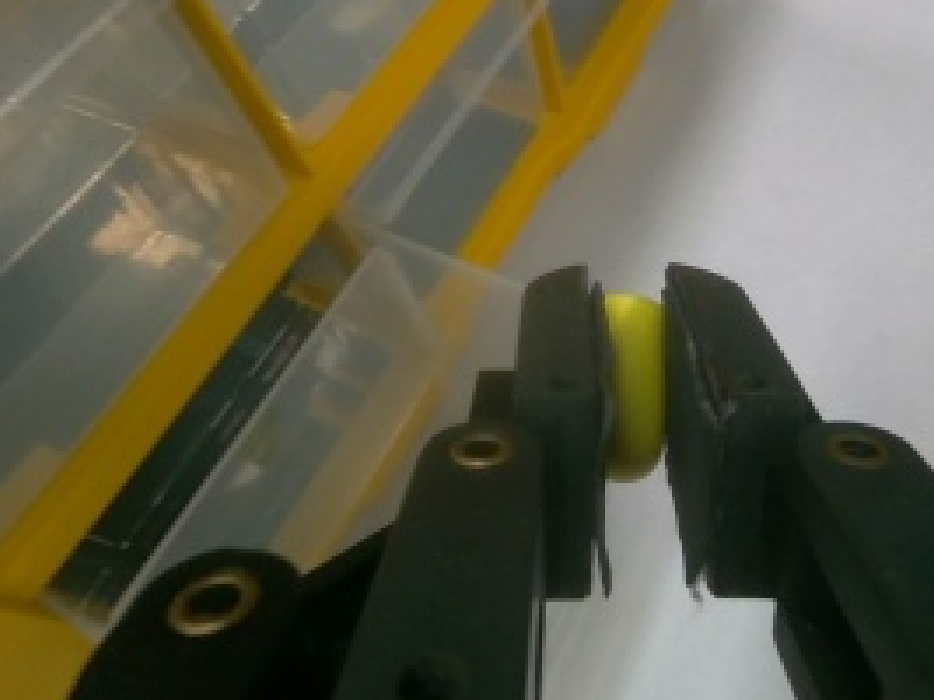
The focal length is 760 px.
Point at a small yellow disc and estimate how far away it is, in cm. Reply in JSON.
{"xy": [634, 386], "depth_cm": 9.0}
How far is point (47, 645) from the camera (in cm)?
16.7
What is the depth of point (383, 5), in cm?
21.8
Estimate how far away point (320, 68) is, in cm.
20.4
